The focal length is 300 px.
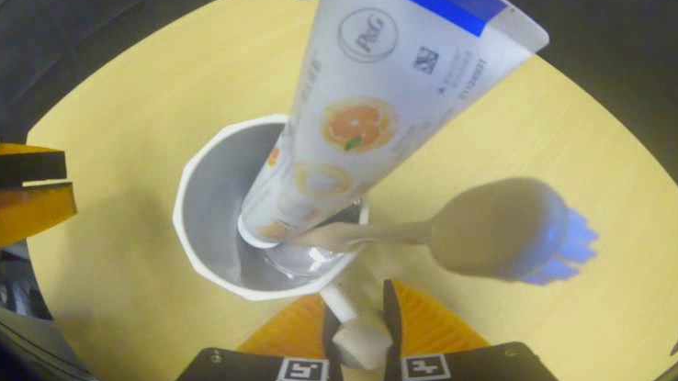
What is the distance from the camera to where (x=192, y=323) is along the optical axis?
22.7cm

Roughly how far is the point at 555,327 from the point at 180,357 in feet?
1.086

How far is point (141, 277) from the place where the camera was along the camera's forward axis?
253 mm

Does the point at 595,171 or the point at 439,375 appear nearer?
the point at 439,375

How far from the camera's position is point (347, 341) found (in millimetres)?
100

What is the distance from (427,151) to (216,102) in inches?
10.06

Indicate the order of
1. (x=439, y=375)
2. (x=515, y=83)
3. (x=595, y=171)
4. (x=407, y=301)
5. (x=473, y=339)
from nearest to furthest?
(x=439, y=375) → (x=473, y=339) → (x=407, y=301) → (x=595, y=171) → (x=515, y=83)

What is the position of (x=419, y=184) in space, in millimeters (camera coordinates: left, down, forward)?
(-70, -6, 258)

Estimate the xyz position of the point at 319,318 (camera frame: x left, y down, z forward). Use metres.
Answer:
(0.008, 0.059, 0.113)

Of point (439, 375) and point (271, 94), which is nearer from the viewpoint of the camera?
point (439, 375)

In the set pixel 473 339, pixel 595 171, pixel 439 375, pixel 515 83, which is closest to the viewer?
pixel 439 375

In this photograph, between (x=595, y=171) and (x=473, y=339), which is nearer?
(x=473, y=339)

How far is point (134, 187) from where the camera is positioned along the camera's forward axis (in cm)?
30.0

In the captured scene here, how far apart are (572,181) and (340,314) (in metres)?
0.265

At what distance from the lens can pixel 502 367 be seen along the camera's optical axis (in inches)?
2.61

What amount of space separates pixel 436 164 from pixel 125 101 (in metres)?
0.455

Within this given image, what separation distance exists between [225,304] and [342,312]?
163 mm

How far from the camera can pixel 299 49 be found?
1.126 ft

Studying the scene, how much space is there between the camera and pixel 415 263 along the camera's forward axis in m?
0.231

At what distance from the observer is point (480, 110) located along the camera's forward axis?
0.285 meters

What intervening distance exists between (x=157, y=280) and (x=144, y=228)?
6.8 cm

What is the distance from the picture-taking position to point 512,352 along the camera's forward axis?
0.072m

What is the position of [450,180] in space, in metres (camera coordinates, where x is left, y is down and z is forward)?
(-0.099, -0.010, 0.256)
